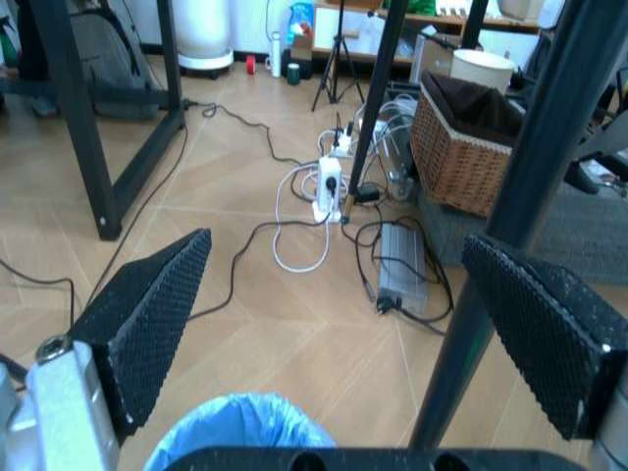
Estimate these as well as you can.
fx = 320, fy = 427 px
Operator: Kindly provide the distance between the point at 396,36 and the point at 383,306. (in mm) Roughly is fine.
Robot: 550 mm
Operator: Kindly provide the distance between the point at 603,25 and the point at 494,261. (in mm) Roughly is fine.
Robot: 242 mm
Operator: Kindly provide the distance between the point at 316,29 and the point at 92,79. (in mm) Roughly is fine.
Robot: 1329 mm
